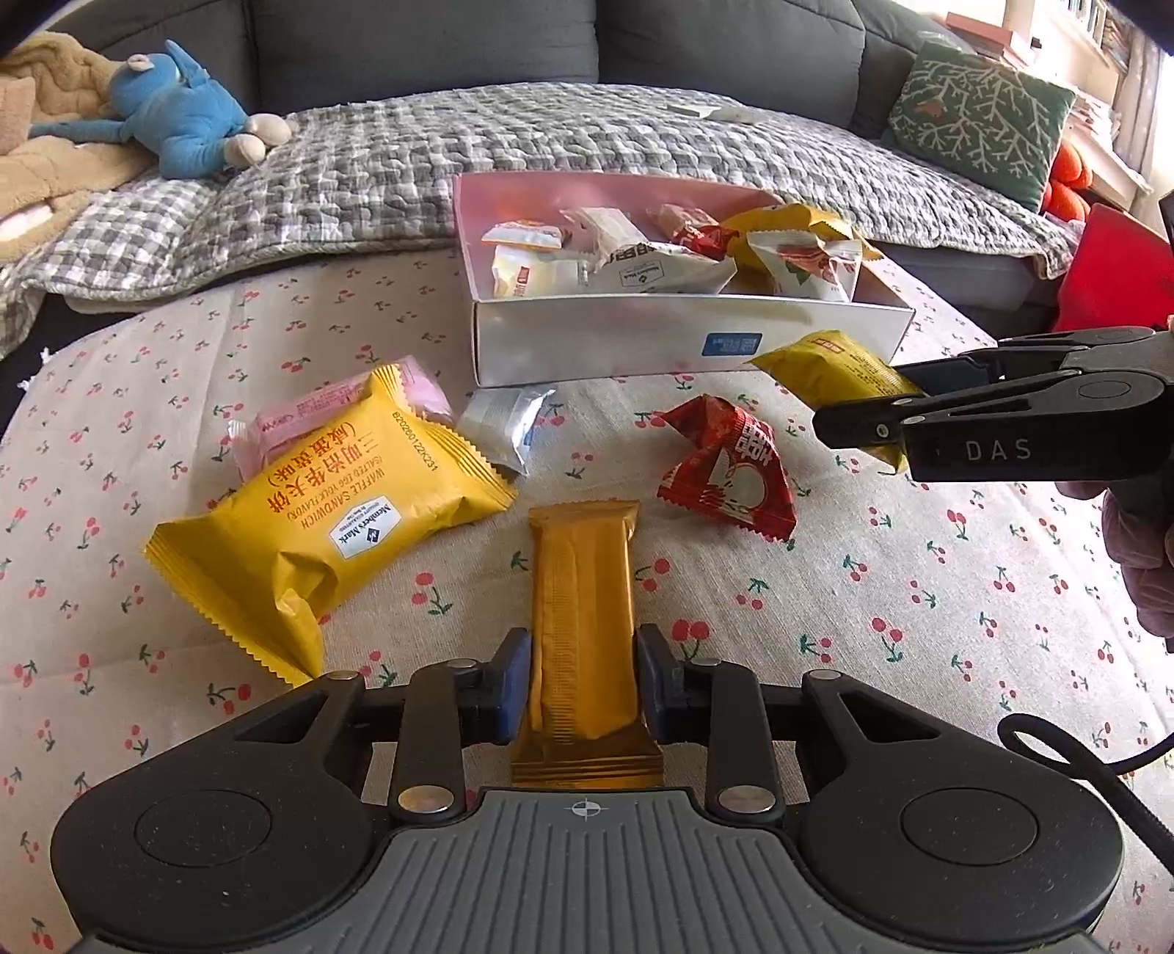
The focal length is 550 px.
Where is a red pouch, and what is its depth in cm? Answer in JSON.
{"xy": [734, 467], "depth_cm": 19.0}
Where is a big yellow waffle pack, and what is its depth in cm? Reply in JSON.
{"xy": [323, 529], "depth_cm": 14.8}
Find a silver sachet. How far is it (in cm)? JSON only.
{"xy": [503, 426], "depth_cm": 21.8}
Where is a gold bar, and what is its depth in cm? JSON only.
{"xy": [584, 610], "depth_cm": 15.3}
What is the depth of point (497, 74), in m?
0.642
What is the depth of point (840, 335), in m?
0.217
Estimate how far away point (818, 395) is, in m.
0.208
